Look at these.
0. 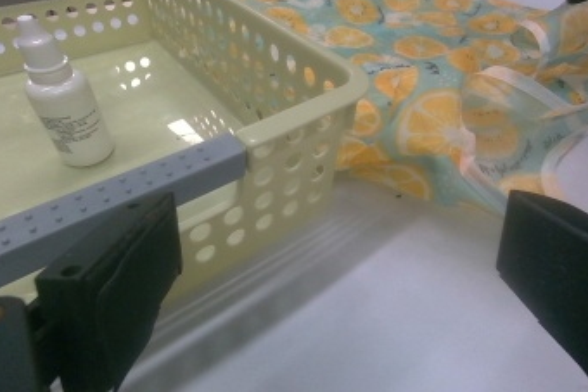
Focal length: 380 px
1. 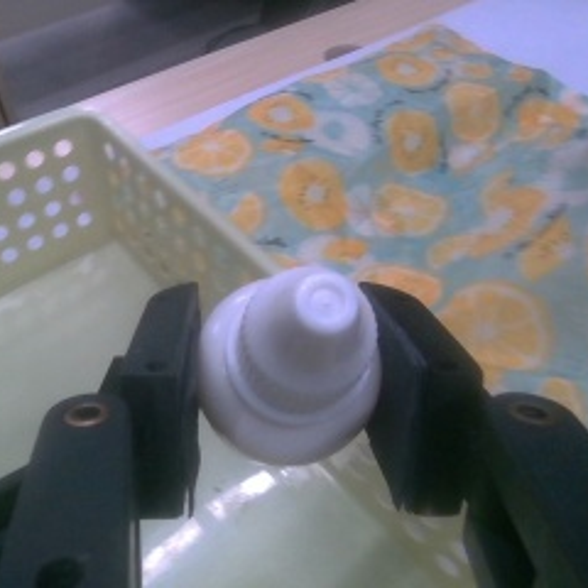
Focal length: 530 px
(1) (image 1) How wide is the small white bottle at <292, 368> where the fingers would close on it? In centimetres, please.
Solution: Approximately 3.0cm.
